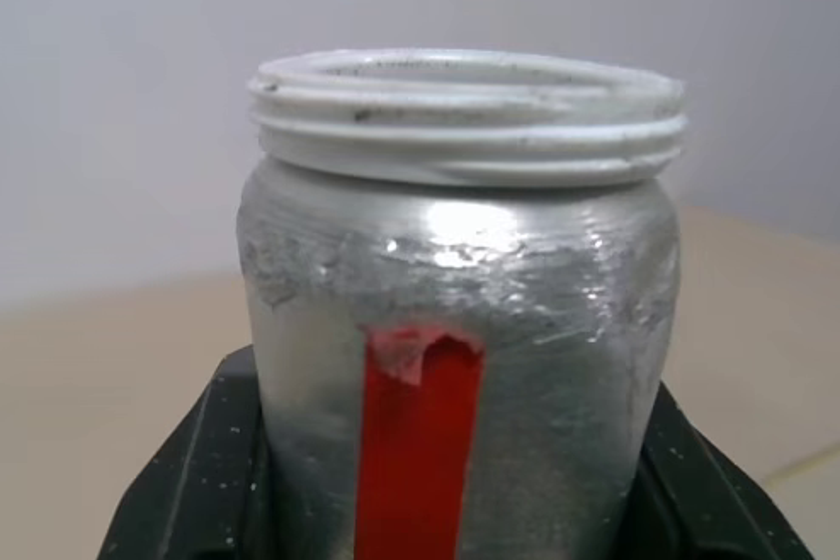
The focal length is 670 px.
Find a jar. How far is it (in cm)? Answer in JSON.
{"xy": [463, 332], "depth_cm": 5.5}
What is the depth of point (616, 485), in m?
0.064
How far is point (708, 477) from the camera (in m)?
0.065
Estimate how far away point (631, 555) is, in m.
0.066
